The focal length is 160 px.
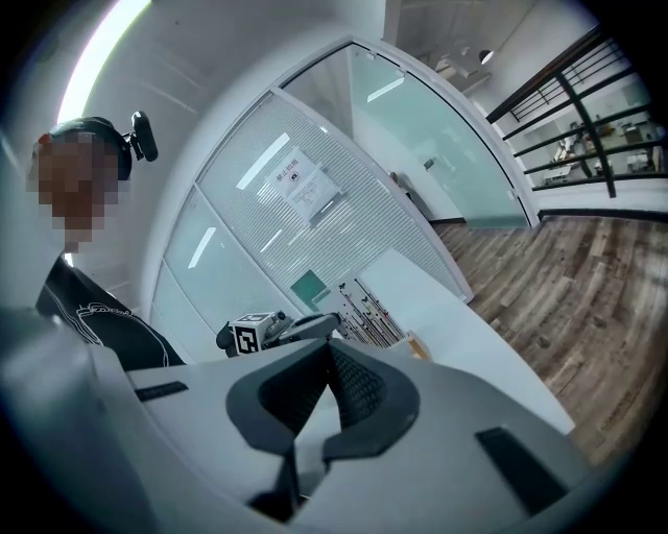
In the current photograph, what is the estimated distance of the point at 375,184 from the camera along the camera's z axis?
96.0cm

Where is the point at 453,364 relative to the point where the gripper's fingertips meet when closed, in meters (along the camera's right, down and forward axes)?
(0.183, 0.094, 0.067)

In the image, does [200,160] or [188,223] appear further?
[188,223]

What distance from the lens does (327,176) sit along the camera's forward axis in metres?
0.98

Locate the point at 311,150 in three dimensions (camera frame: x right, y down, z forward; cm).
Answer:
(-14.9, -80.0, 96.4)

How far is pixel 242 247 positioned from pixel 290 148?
856 mm

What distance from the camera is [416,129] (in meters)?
1.24

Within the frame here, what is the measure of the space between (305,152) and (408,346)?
1230mm

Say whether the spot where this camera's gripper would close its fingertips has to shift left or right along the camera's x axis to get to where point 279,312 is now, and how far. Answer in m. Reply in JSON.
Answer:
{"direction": "left", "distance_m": 0.101}

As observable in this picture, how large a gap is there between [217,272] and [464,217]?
290.9 centimetres

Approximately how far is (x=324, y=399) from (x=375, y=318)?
10.31 inches

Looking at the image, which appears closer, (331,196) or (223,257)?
(331,196)

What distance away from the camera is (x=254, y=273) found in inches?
48.23

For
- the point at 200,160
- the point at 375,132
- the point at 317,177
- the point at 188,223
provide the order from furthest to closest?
the point at 375,132
the point at 188,223
the point at 200,160
the point at 317,177

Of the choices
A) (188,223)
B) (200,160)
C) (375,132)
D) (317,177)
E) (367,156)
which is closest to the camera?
(367,156)

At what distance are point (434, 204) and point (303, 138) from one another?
2.11 metres

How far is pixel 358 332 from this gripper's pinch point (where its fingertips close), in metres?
0.16

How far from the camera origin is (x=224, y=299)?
134.0 centimetres

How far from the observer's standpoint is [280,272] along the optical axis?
118.6cm

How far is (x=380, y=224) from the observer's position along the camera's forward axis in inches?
39.77

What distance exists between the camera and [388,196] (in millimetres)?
965

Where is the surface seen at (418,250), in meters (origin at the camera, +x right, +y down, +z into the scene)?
(0.589, -0.092, 1.008)

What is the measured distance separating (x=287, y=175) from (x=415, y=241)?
1.01 meters

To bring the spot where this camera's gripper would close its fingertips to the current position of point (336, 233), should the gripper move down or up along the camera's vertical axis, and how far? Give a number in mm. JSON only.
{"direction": "up", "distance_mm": 266}

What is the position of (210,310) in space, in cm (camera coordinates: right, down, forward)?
(-131.5, 49.7, 140.8)

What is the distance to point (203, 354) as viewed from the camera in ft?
5.35

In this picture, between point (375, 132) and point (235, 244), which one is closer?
point (235, 244)
